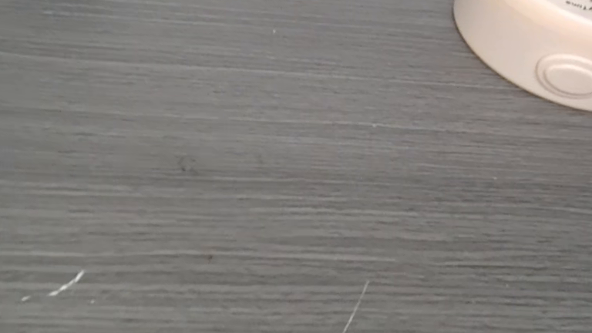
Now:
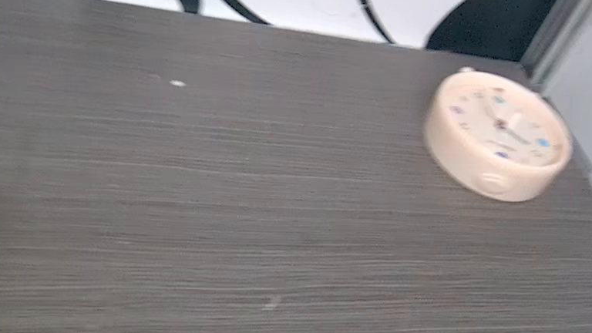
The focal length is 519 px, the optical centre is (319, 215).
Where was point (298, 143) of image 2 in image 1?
[218, 18]
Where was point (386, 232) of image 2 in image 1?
[340, 158]
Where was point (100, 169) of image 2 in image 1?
out of view
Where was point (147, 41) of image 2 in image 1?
out of view
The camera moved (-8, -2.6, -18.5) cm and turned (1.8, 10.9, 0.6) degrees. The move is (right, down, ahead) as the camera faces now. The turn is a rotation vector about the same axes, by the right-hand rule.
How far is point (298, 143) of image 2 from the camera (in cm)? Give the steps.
Same point in image 1: (218, 18)
Lens distortion: small, but non-square pixels can throw off triangulation
Estimated depth ≈ 42.5 cm
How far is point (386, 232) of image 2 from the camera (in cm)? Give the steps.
Same point in image 1: (340, 158)
Lens distortion: small
Corrected for the turn = (340, 158) rotated by (-1.8, -10.9, -0.6) degrees = (240, 174)
Disparity in x = 240 - 386 = -146 px
Pixels from centre = 240 - 319 = -79 px
Depth = (focal length · move right - pixels from centre · move ahead) / disparity = (519 · (-8) - (-79) · (-18.5)) / (-146) = (-4152 - 1461.5) / (-146) = -5613.5 / (-146) = 38.4 cm
